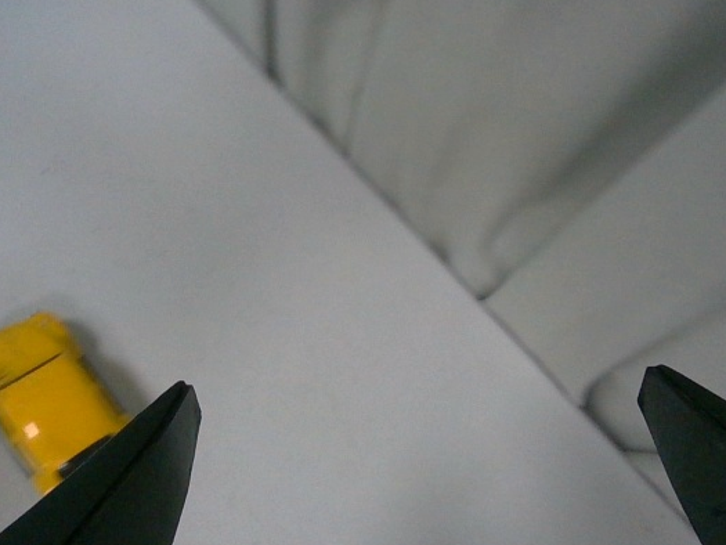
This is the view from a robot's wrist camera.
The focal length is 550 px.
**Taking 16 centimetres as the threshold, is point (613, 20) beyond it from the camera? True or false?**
true

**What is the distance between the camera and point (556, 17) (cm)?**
about 21.2 centimetres

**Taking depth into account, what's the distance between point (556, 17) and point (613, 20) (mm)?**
about 21 millimetres

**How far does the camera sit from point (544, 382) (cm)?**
about 36.0 centimetres

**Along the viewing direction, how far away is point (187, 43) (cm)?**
about 42.7 centimetres

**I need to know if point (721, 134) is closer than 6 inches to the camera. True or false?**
false

